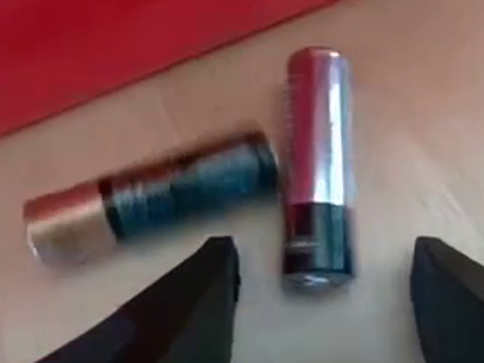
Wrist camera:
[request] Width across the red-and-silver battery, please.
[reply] 0.5 inches.
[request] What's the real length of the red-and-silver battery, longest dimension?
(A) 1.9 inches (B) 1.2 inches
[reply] A
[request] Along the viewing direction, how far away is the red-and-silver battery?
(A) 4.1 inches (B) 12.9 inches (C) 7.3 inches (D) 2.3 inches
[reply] A
